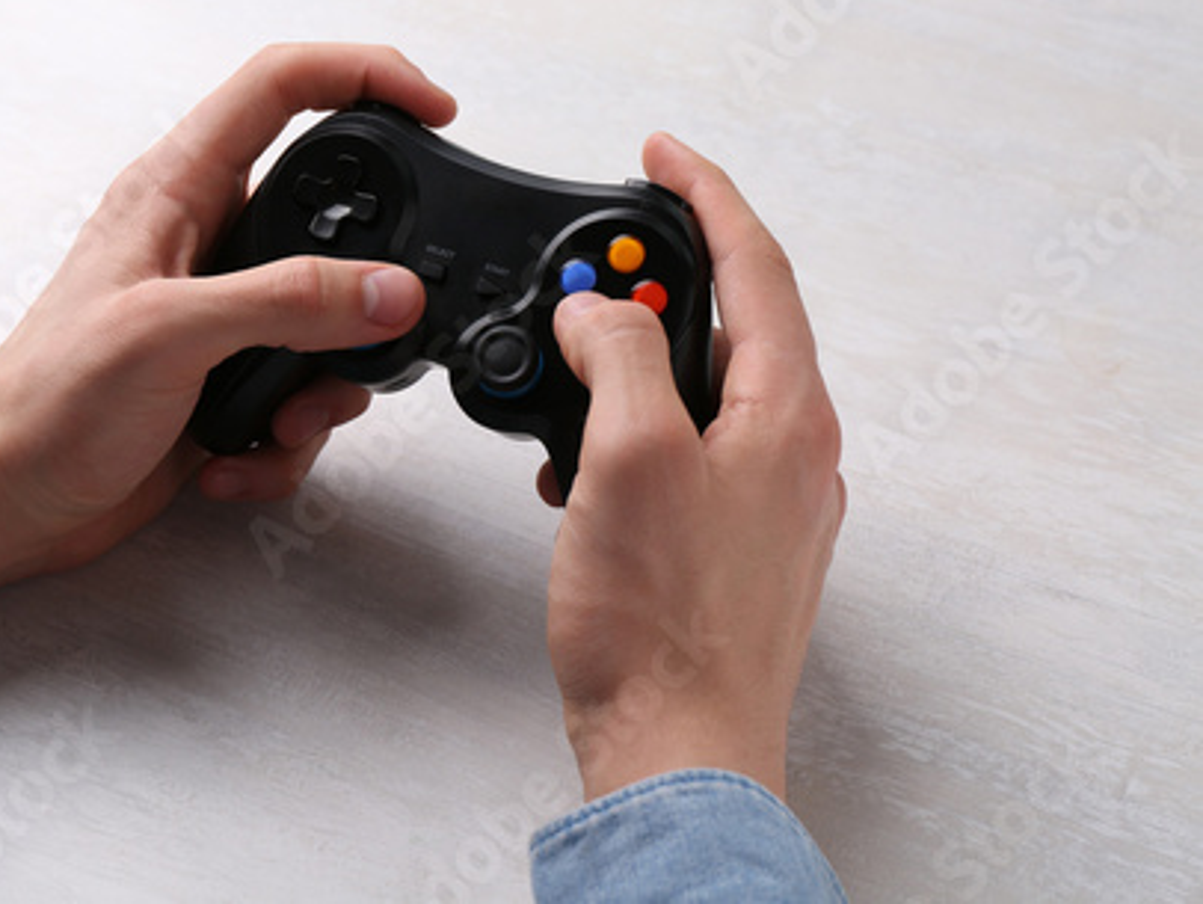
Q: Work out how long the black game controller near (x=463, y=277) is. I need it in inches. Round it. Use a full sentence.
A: The longest side of the black game controller near (x=463, y=277) is approximately 6 in.
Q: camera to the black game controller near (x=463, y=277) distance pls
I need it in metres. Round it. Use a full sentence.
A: The distance between the lens and the black game controller near (x=463, y=277) is 0.65 m.
